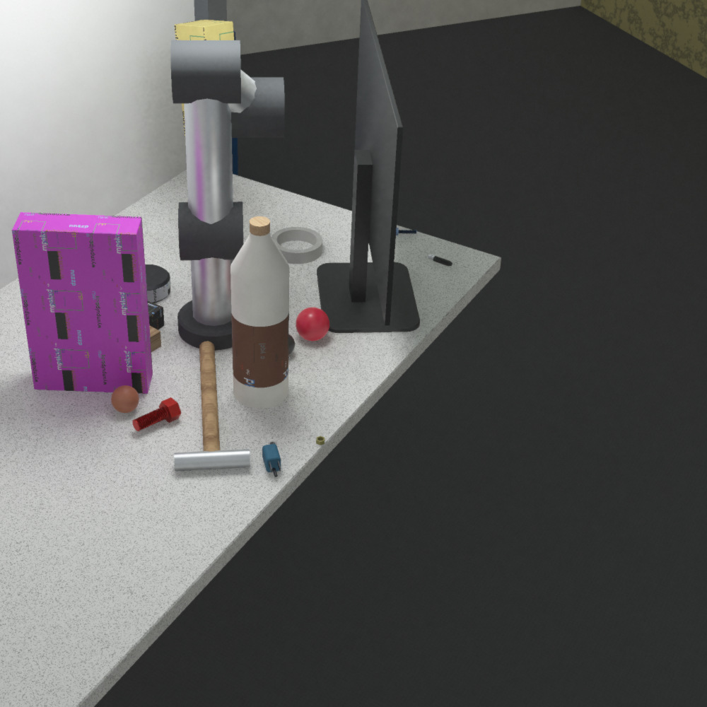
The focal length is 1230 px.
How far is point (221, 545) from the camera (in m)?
1.681
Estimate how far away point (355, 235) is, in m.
2.093
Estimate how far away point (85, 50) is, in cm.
217.8
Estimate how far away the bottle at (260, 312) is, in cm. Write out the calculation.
Real size ≈ 8.6 cm
Opposite edges: (231, 312), (288, 312)
Size in the image = 288 - 231 = 57 px
Depth = focal length × real size / size in the image = 1230 × 8.6 / 57 = 185.6 cm
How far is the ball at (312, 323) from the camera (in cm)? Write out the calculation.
Real size ≈ 5.6 cm
Opposite edges: (295, 323), (329, 323)
Size in the image = 329 - 295 = 34 px
Depth = focal length × real size / size in the image = 1230 × 5.6 / 34 = 202.6 cm
